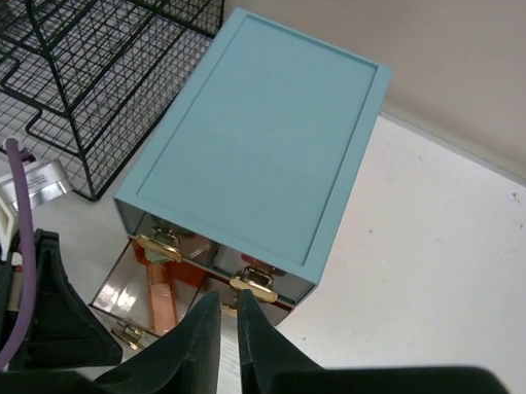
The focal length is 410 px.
> Along the approach direction, how far must the gripper still advance to reach the teal-topped drawer box seen at (238, 186), in inches?
~6.1 inches
